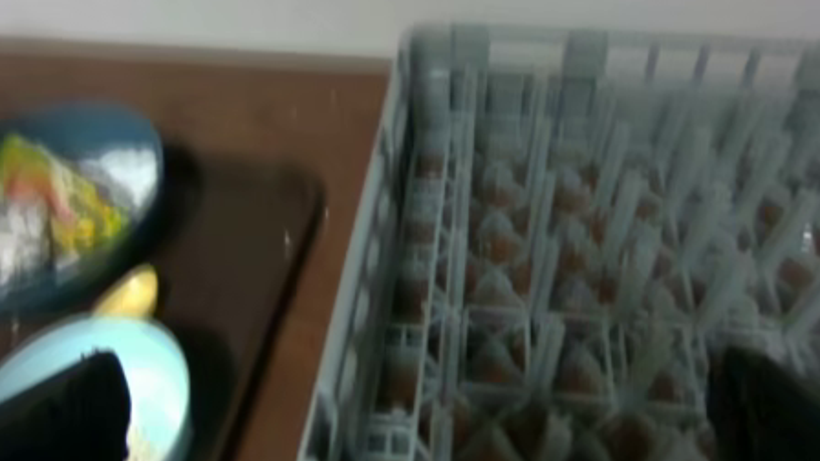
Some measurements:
[request] Please report the left/right offset of the light blue cup at pixel <147, 350> from the gripper. (in cm) Positive means right.
[reply] -15.7
[request] Ignoring left-right and up-down, how far ahead of the fingers along the approach axis is the light blue cup at pixel <147, 350> in cm?
[reply] 20.6
